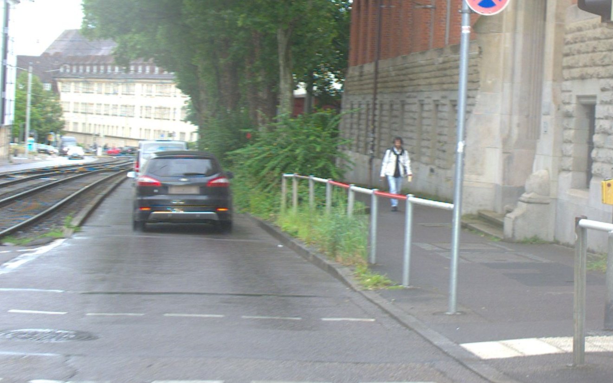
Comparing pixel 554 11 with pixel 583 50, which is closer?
pixel 583 50

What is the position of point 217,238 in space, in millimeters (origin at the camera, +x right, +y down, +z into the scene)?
(-1501, 786, 26821)

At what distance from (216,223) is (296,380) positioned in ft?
60.7

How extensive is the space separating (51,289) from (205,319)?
2769 mm

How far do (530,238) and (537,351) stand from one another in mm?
12637

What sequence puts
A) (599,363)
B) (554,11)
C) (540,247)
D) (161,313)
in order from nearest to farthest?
(599,363), (161,313), (540,247), (554,11)

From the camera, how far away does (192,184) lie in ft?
91.3

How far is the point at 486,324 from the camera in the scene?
45.2 feet

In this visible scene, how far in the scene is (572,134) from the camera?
2400 centimetres

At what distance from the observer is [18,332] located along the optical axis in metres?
12.4

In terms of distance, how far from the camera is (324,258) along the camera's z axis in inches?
853

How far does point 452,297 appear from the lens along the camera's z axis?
1601 cm

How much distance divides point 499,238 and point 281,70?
25.3 meters

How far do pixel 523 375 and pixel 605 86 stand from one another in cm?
1272

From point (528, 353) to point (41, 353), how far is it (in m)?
3.46

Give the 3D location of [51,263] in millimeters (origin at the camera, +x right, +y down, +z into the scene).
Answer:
(-3152, 887, 19662)

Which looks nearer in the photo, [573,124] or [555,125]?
[573,124]

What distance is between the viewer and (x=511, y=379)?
1030 centimetres

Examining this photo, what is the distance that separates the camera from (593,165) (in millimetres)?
23477

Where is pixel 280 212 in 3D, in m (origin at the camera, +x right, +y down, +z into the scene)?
(-0.55, 0.43, 33.38)

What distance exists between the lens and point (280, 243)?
26077mm

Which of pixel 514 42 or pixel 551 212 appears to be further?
pixel 514 42

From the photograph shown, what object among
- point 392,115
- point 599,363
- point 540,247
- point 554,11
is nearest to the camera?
point 599,363
